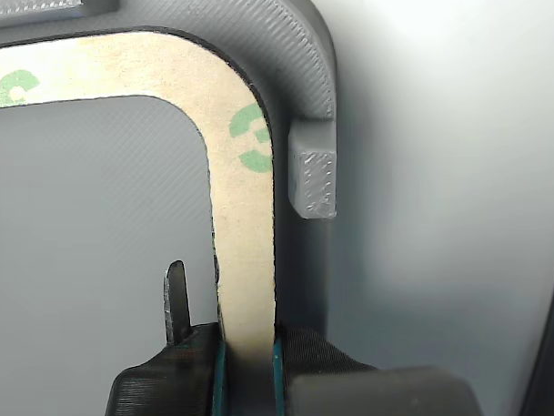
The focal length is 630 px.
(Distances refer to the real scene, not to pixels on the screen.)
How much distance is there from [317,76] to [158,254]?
5.6 cm

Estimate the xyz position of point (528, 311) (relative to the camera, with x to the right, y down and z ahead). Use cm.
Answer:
(8.6, 3.5, 19.5)

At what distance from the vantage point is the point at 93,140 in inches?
5.27

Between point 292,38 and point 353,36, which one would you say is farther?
point 353,36

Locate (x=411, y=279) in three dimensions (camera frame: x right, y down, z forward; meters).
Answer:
(0.042, 0.022, 0.194)

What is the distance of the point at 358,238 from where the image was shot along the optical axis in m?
0.190

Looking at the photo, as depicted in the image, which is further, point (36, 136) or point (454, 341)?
point (454, 341)

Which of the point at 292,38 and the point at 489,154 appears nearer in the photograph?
the point at 292,38

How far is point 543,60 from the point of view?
0.533 feet

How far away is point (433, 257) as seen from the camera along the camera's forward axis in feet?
0.624

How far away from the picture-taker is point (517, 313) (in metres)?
0.196

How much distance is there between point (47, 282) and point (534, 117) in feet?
0.473

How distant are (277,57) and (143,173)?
0.131 ft

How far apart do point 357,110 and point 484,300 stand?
0.077m

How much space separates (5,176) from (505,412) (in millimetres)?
191

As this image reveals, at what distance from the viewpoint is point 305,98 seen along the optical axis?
12.4 centimetres

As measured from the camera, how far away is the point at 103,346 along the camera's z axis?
0.157 metres

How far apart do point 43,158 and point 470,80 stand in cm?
11.6

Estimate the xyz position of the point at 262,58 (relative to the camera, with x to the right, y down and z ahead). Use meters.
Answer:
(-0.003, -0.030, 0.121)

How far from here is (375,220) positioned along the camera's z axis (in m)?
0.187

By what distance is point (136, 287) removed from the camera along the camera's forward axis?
148 millimetres
